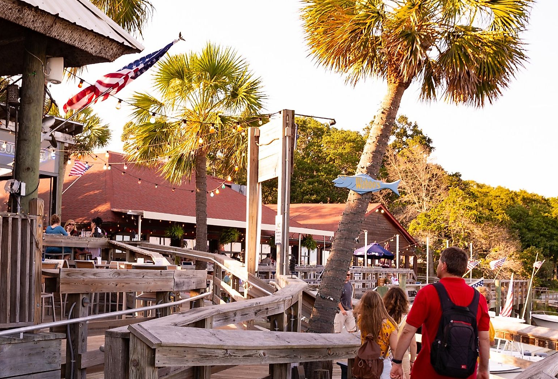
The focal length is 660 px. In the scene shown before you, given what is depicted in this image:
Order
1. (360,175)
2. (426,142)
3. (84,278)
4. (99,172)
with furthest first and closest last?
(426,142)
(99,172)
(360,175)
(84,278)

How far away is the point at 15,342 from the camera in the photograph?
17.9 ft

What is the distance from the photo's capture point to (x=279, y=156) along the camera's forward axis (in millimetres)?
10017

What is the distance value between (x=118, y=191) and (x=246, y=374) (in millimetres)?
16899

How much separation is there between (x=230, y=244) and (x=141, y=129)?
851cm

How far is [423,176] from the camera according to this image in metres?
49.2

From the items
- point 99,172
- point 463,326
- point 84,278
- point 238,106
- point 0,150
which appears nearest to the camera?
point 463,326

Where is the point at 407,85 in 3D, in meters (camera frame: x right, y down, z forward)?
(2.23, -1.80, 12.09)

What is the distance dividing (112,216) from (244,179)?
16066 millimetres

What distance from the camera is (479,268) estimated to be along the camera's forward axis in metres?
43.4

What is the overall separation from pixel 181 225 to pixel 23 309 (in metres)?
20.7

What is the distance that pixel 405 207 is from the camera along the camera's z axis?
54.5 meters

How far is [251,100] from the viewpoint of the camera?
20.0 m

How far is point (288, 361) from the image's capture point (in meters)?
5.49

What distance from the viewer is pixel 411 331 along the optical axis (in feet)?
15.4

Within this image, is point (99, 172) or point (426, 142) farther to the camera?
point (426, 142)

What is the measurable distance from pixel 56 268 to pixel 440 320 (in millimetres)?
4963

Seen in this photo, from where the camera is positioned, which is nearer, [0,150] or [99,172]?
[0,150]

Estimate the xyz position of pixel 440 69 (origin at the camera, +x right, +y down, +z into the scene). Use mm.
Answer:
(2796, -2072, 12103)

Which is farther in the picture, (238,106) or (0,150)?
(238,106)

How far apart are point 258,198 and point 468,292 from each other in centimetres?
593

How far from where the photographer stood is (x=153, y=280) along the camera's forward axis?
7341 mm

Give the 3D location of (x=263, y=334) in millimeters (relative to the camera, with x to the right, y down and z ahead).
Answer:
(-126, 1173, 5324)
